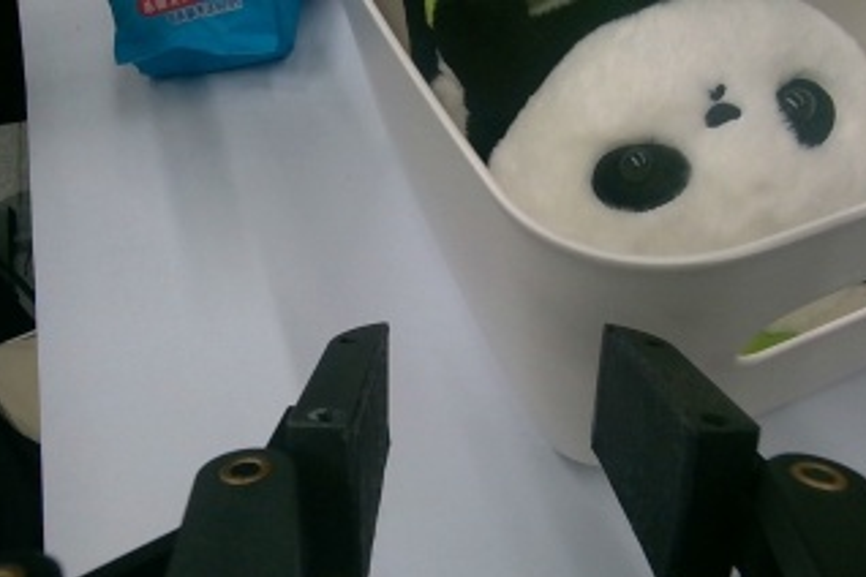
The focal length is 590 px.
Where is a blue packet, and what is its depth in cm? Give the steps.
Position in the image: (181, 36)
Edges: (115, 38), (292, 38)
Size in pixels = 292 - 115 = 177 px
True size ≈ 11.1 cm
Distance = focal length × true size / size in pixels = 590 × 11.1 / 177 = 37.0 cm
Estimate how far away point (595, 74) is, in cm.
18.2
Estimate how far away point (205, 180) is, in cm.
36.0
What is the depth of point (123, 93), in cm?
41.9
